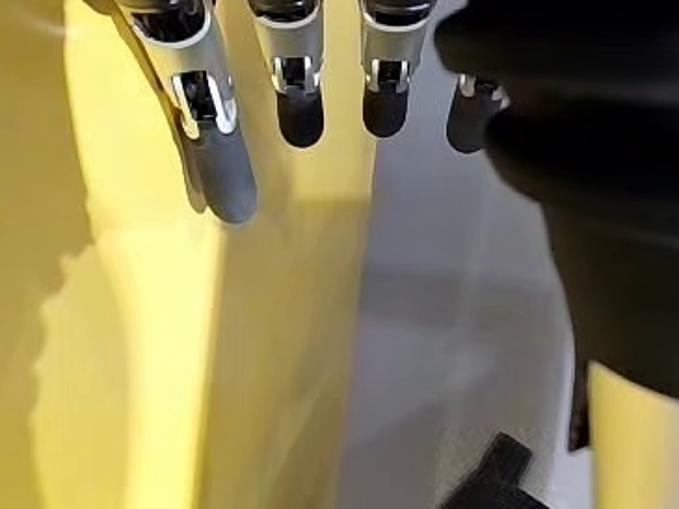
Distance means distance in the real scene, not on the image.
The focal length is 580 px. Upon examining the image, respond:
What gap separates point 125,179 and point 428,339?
0.536m

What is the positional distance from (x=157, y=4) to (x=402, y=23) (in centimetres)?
6.5

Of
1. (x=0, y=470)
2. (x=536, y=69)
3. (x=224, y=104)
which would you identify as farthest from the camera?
(x=224, y=104)

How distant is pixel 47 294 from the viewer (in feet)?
0.382

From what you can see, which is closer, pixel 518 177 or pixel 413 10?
pixel 518 177

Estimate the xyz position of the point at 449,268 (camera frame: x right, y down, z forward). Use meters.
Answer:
(0.118, 0.015, 0.628)

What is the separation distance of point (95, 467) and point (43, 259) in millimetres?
60

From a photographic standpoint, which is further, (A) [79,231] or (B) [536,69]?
(A) [79,231]

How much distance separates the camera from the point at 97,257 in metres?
0.131

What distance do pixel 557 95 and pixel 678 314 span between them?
0.94 inches

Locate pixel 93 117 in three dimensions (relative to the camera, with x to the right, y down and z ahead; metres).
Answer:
(-0.052, -0.029, 0.122)

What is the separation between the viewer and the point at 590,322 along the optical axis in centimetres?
6.4

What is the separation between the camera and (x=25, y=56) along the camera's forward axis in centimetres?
10.1

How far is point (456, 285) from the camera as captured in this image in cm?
62.9

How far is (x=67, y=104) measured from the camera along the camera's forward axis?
0.371 ft

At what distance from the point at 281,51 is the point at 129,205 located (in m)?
0.057

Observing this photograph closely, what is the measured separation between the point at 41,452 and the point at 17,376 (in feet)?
0.069

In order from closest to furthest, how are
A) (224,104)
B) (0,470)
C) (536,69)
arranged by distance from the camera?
(536,69), (0,470), (224,104)

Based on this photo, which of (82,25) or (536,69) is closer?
(536,69)

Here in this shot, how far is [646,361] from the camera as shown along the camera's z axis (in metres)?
0.061

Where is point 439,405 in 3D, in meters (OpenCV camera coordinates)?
(0.111, 0.168, 0.648)

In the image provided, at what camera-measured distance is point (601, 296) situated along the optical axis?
0.062 meters

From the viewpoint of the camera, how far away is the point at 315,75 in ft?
0.542
